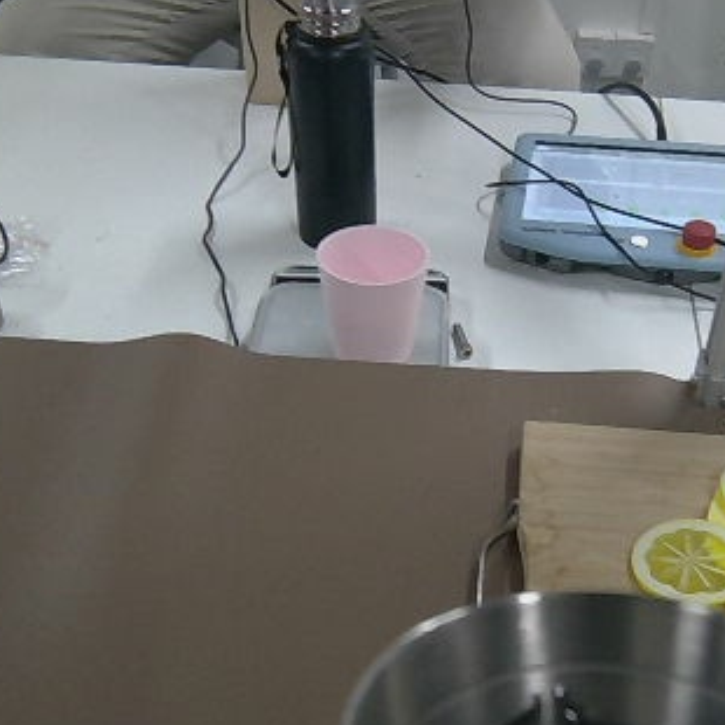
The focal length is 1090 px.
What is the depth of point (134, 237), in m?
0.972
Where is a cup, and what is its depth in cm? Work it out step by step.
Pixel: (373, 265)
Opposite edges: (323, 293), (422, 293)
Span in the image = 422 - 323 = 99 px
Physical span ≈ 6.6 cm
Distance from the camera = focal length × physical span / span in the image = 1090 × 6.6 / 99 = 72.7 cm
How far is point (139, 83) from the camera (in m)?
1.227
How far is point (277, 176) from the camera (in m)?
1.073
